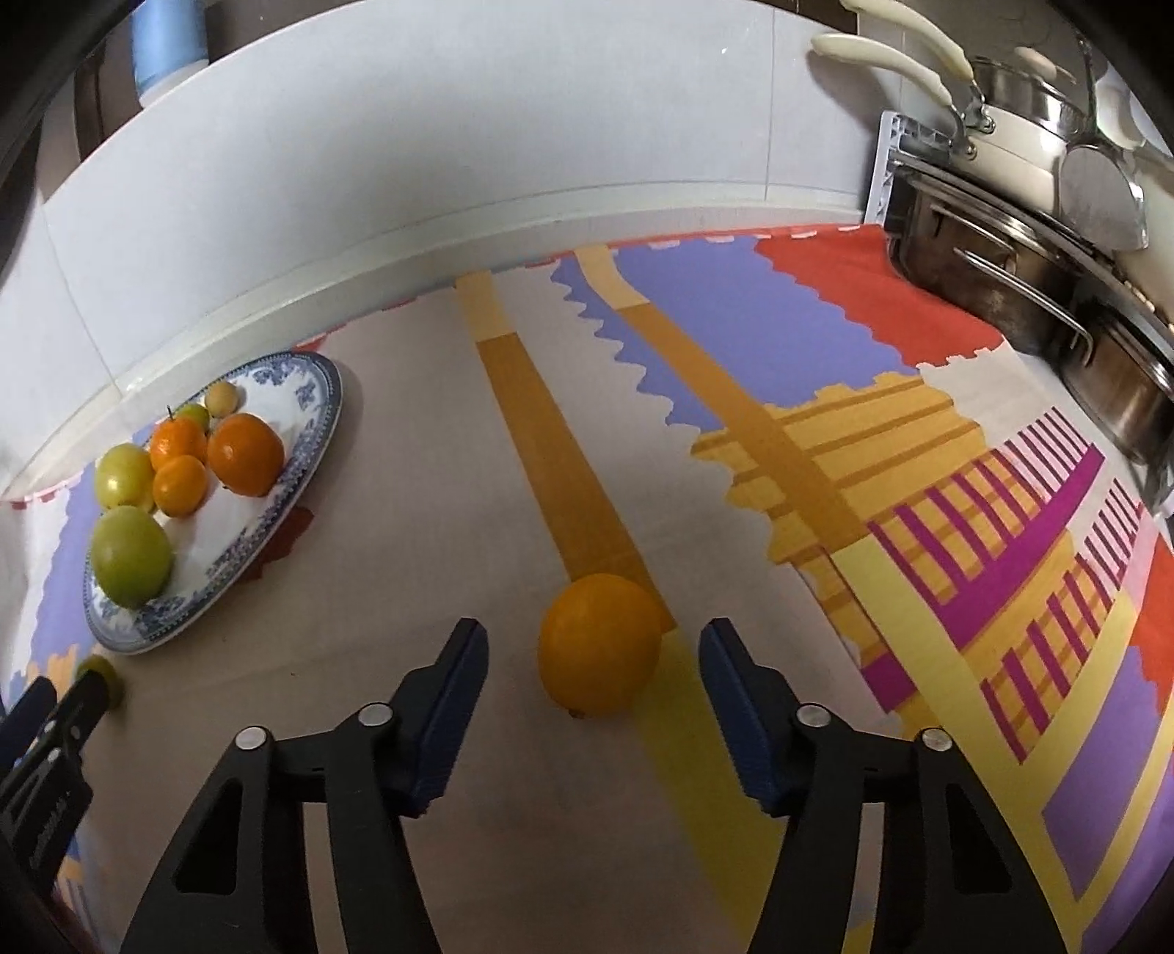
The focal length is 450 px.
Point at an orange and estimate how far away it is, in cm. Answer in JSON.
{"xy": [599, 644], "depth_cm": 10.6}
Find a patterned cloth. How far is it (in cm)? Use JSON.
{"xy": [734, 382], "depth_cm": 21.0}
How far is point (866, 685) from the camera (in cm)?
11.6
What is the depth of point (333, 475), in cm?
18.4
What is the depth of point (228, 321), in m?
0.23
